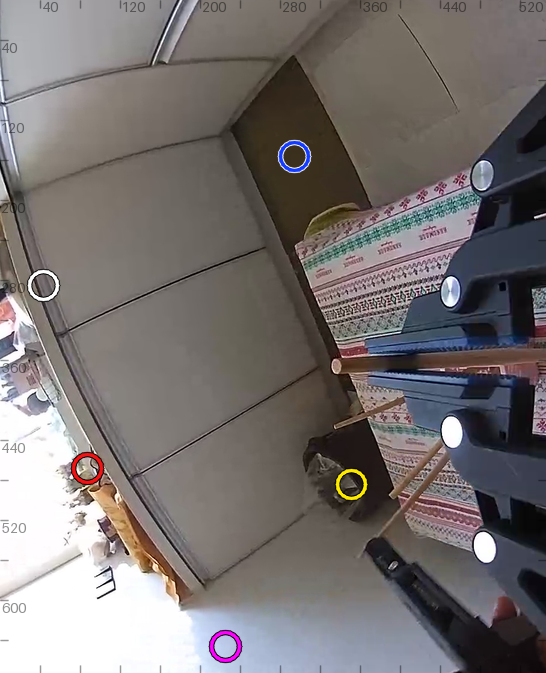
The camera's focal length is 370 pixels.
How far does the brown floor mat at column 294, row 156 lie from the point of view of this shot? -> about 0.95 m
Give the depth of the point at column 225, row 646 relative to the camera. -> about 0.64 m
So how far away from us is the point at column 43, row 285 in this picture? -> about 0.79 m
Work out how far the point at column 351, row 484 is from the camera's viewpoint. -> about 0.99 m
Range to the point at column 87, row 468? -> about 1.27 m
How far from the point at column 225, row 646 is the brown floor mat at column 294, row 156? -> about 1.28 m
